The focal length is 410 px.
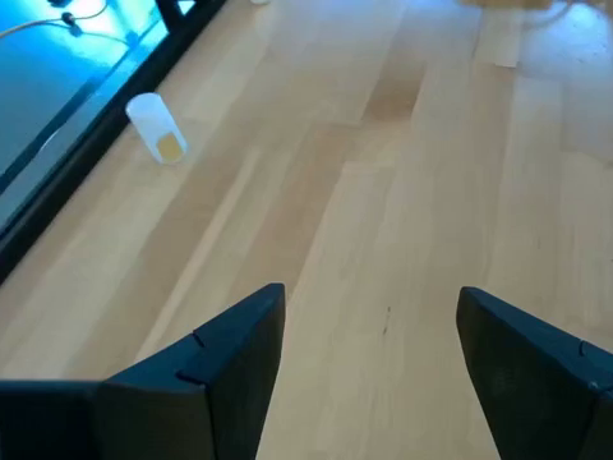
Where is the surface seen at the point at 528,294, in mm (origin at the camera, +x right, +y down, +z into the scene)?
(164, 48, 294)

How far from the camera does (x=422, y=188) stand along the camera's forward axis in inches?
14.15

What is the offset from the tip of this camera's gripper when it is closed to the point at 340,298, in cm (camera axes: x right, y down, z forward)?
(0.8, 3.2, 20.6)

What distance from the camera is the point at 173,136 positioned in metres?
0.395

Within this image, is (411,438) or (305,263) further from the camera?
(305,263)

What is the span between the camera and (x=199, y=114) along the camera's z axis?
1.478 feet

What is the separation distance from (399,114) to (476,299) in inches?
13.89

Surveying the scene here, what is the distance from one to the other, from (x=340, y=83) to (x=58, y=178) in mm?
296

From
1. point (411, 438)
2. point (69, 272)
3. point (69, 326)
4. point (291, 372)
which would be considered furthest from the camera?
point (69, 272)

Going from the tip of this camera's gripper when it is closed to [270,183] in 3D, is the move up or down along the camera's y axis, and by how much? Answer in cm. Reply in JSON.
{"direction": "up", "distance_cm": 6.3}

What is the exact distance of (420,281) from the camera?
31.2 cm

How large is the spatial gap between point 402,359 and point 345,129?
23.1 cm

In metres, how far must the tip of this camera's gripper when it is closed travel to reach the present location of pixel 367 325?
0.199

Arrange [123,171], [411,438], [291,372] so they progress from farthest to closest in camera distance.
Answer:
1. [123,171]
2. [291,372]
3. [411,438]

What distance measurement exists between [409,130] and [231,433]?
0.374 meters

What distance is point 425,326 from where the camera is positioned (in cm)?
29.3

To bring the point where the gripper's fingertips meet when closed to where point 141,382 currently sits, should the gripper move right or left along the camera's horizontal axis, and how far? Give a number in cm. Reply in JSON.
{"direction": "left", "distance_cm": 4.1}

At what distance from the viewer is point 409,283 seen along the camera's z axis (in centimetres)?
31.3

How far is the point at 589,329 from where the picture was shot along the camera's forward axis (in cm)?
27.4

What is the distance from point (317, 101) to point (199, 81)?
14.5cm

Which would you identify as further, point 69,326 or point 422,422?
point 69,326

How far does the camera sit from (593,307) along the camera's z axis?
282 mm

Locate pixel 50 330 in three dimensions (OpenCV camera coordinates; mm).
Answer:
(-198, 78, 333)

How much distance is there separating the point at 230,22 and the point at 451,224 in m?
0.401

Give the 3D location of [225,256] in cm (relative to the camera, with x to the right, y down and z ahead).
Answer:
(-6.7, 2.2, 34.8)

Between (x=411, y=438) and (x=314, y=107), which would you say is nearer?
(x=411, y=438)

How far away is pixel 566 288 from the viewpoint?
293 millimetres
